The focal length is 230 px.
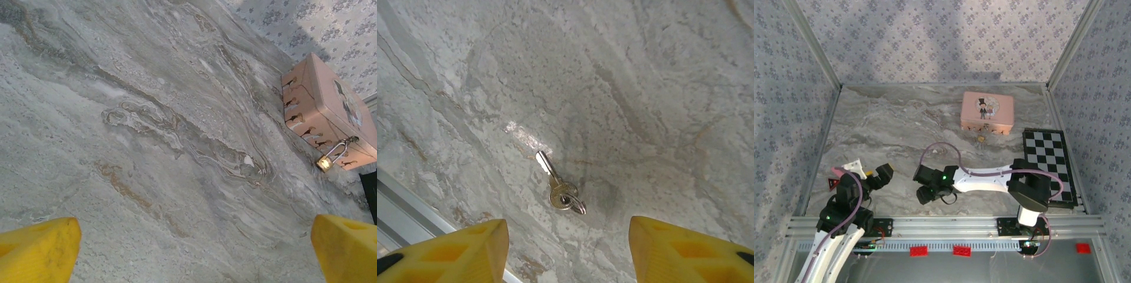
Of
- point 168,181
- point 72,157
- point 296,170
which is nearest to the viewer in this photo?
point 72,157

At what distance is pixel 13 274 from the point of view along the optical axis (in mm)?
62

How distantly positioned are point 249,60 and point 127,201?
0.392 meters

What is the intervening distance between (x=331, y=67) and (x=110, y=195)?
0.787m

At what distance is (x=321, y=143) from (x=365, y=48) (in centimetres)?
40.0

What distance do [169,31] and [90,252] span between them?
0.318 metres

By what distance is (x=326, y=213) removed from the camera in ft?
1.377

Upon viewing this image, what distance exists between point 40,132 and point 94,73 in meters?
0.090

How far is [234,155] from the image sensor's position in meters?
0.336

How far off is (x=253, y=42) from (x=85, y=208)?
0.491m

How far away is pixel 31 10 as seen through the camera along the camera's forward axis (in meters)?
0.238

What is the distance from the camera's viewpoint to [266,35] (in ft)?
2.047

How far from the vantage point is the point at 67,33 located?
25.2 cm

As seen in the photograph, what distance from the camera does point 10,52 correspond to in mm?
210

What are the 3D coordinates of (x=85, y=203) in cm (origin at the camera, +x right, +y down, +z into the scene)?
(-8.8, 5.3, 19.8)

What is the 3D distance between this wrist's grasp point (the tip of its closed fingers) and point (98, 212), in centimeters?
13.7

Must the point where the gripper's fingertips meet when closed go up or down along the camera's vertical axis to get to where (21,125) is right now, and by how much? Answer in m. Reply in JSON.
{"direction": "up", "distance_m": 0.048}

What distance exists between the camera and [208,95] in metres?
0.354

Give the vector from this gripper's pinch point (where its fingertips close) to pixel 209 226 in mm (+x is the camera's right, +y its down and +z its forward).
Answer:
(23, 62, 170)

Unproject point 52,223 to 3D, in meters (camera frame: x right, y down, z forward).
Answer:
(-0.049, 0.030, 0.084)

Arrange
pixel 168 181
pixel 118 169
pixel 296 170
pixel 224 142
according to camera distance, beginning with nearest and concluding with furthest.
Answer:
pixel 118 169 → pixel 168 181 → pixel 224 142 → pixel 296 170

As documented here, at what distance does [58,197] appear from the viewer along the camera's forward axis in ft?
0.616

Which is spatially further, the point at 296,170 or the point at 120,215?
the point at 296,170

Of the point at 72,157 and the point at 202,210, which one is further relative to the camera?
the point at 202,210

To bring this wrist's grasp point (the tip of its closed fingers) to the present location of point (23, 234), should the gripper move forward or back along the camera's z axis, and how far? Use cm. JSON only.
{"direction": "back", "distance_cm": 1.8}

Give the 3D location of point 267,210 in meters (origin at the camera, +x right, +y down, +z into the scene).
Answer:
(0.116, 0.099, 0.331)

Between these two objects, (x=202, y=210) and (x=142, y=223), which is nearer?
(x=142, y=223)
